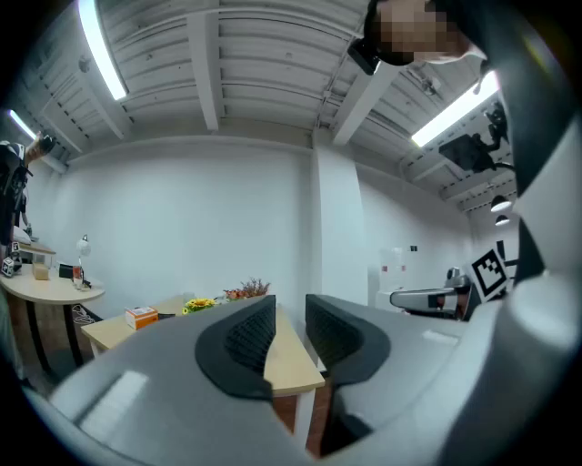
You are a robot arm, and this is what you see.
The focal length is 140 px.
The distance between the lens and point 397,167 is 70.8 in.
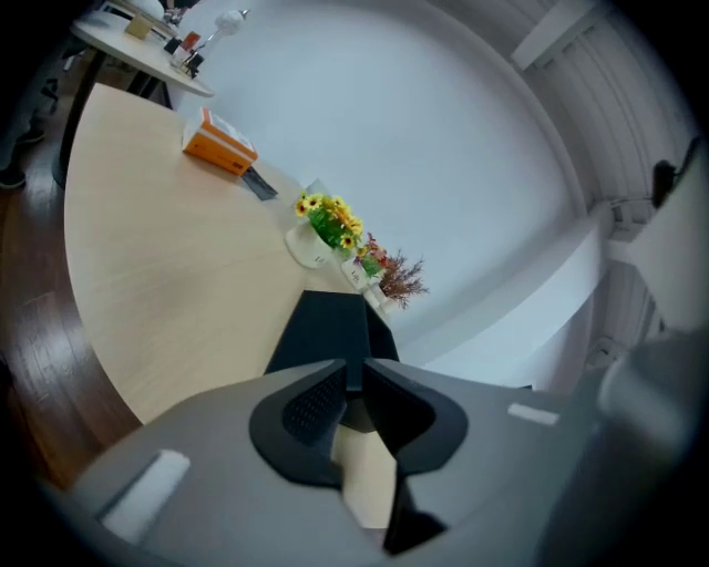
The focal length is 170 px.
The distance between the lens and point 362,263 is 24.1 in.
